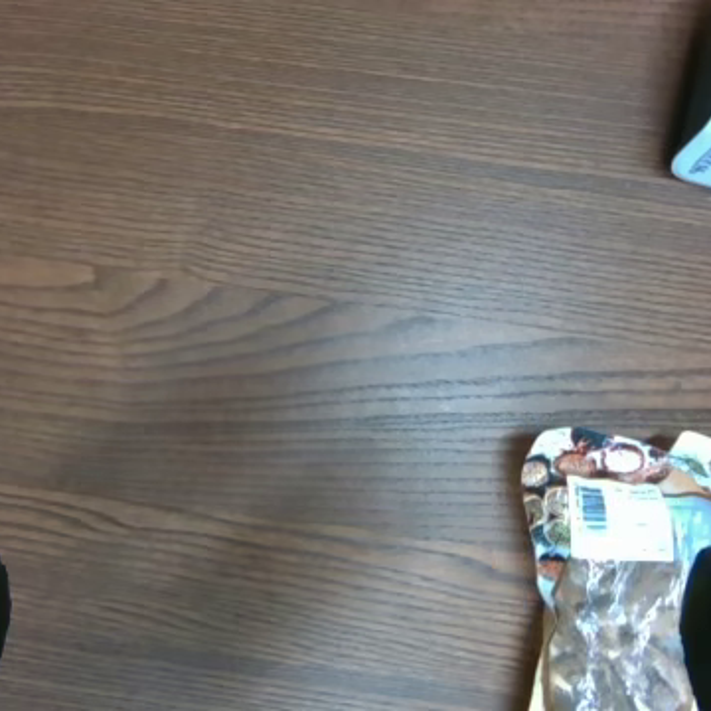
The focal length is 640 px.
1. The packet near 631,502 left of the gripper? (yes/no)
no
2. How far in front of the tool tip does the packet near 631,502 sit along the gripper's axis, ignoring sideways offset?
Estimated 19.8 centimeters.
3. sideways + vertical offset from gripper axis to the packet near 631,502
Move the gripper 15.4 centimeters to the right and 14.4 centimeters down.
